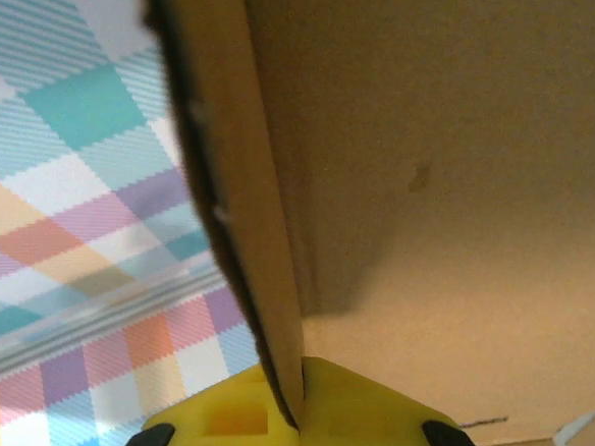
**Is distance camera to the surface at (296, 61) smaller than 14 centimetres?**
yes

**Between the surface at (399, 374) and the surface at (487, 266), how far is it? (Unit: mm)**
around 72 millimetres

